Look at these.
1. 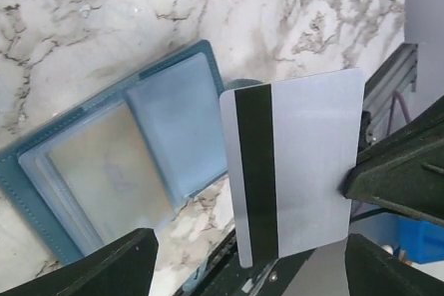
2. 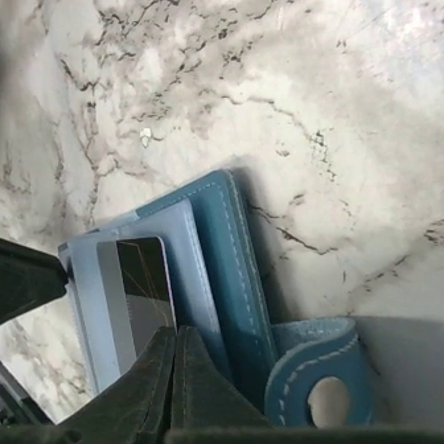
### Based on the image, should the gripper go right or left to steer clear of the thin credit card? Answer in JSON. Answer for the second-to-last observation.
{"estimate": "left"}

